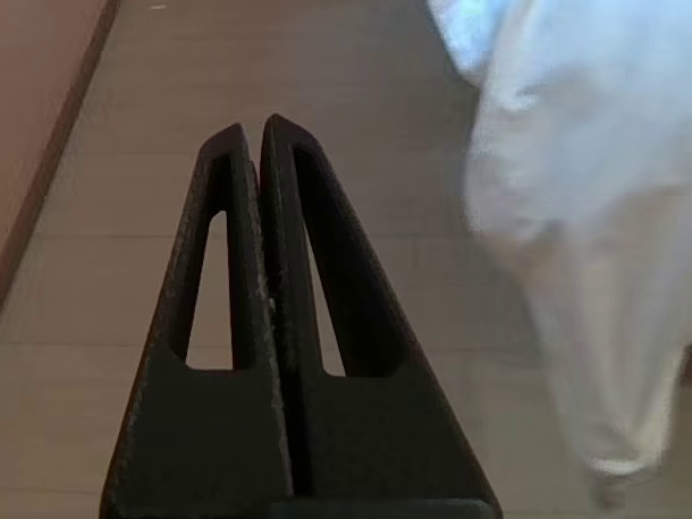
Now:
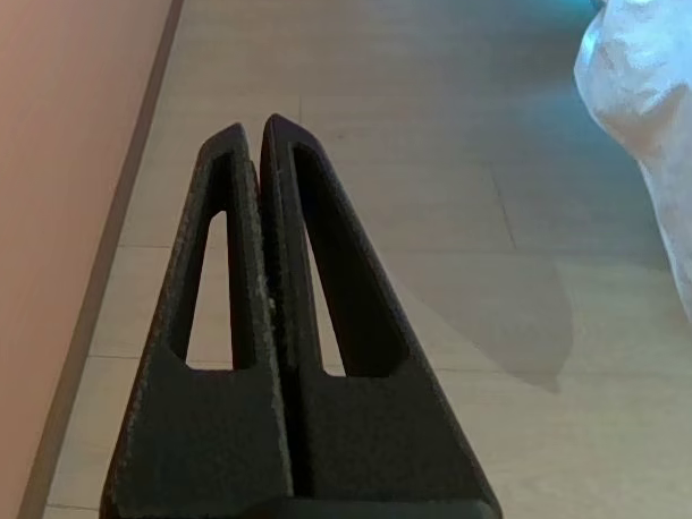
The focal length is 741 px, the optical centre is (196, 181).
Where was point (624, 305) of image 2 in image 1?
[545, 419]
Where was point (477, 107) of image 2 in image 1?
[404, 166]
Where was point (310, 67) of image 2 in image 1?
[230, 119]
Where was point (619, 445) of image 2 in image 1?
out of view
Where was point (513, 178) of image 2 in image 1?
[435, 255]
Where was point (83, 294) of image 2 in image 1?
out of view
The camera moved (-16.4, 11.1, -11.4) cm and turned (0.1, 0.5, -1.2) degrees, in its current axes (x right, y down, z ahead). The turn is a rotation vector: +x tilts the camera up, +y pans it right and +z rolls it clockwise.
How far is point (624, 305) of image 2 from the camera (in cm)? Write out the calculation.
Match in image 1: (545, 419)
Lens distortion: small
Without the rotation = (545, 419) rotated by (-0.1, -0.5, 1.2) degrees = (532, 427)
Parallax in y = 427 - 305 = 122 px
Pixels from centre = 427 - 181 = 246 px
Depth = (focal length * move down - pixels from centre * move ahead) / parallax = (741 * 11.1 - 246 * (-11.4)) / 122 = (8225.1 - (-2804.4)) / 122 = 11029.5 / 122 = 90.4 cm
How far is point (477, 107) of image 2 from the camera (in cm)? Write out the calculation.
Match in image 1: (404, 166)
Lens distortion: small
Without the rotation = (404, 166) rotated by (-0.1, -0.5, 1.2) degrees = (397, 172)
Parallax in x = 397 - 477 = -80 px
Pixels from centre = 397 - 196 = 201 px
Depth = (focal length * move right - pixels from centre * move ahead) / parallax = (741 * (-16.4) - 201 * (-11.4)) / (-80) = (-12152.4 - (-2291.4)) / (-80) = -9861 / (-80) = 123.3 cm
